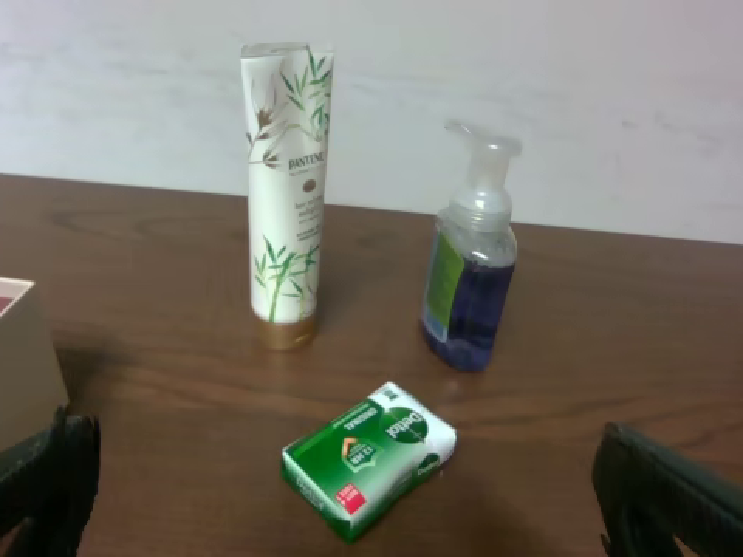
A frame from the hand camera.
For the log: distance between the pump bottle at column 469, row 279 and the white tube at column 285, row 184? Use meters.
0.136 m

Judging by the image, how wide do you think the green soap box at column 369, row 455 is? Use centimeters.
5.1 cm

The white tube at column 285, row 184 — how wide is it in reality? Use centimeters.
5.1 cm

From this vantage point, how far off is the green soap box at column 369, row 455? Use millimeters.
265 mm

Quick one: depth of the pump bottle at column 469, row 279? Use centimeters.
33.5 cm

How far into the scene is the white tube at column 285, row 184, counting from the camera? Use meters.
0.313 m

